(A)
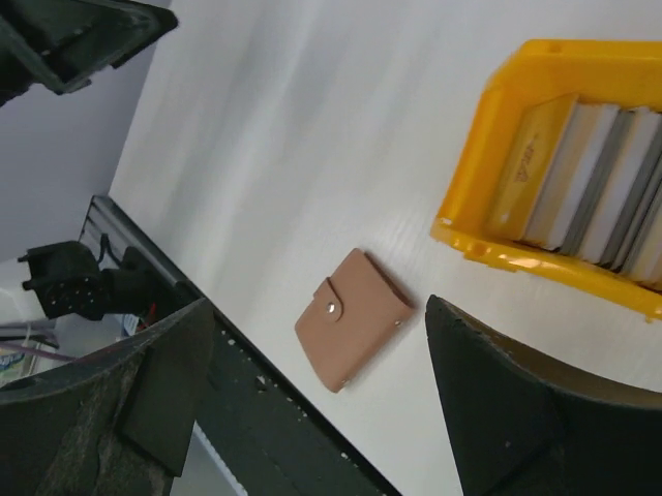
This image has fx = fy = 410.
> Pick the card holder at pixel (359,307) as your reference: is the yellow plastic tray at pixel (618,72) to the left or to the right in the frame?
right
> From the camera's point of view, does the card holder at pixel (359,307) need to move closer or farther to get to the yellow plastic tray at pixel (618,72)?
closer
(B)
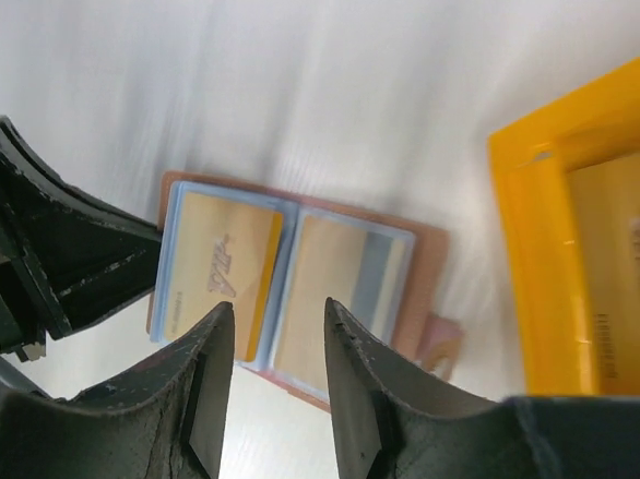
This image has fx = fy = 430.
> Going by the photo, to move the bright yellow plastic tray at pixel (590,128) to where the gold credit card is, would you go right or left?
left
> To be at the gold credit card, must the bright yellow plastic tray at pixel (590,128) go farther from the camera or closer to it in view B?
farther
